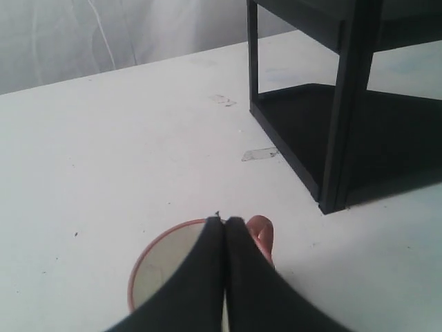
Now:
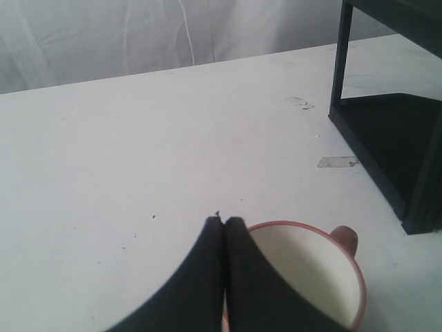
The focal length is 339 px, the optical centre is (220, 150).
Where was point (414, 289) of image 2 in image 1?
[332, 264]
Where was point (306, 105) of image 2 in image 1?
[228, 102]
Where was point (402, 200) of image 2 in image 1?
[316, 183]
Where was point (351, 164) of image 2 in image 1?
[271, 154]
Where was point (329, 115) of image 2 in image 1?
[250, 110]
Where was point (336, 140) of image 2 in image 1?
[258, 133]
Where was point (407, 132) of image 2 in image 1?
[319, 119]
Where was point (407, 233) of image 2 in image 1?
[324, 213]
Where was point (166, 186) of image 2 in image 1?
[89, 199]
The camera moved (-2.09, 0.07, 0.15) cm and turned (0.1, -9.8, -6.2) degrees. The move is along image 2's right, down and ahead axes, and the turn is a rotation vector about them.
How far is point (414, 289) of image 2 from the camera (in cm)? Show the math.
Match in image 1: (332, 264)
Lens distortion: small
With the camera's turn undone = (332, 264) rotated by (-0.1, 9.8, 6.2) degrees = (386, 289)
Shift in x = 386 − 414 = -28 px
Pixels from centre = 386 − 220 = 166 px
Depth = (focal length × move right − pixels from centre × move ahead) / shift = (339 × (-2.09) − 166 × 0.15) / (-28) = (-708.51 − 24.9) / (-28) = -733.41 / (-28) = 26.2 cm
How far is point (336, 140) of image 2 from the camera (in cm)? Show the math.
Match in image 1: (258, 133)
Lens distortion: small
With the camera's turn undone = (258, 133) rotated by (-0.1, 9.8, 6.2) degrees = (320, 141)
Shift in x = 320 − 336 = -16 px
Pixels from centre = 320 − 220 = 100 px
Depth = (focal length × move right − pixels from centre × move ahead) / shift = (339 × (-2.09) − 100 × 0.15) / (-16) = (-708.51 − 15) / (-16) = -723.51 / (-16) = 45.2 cm
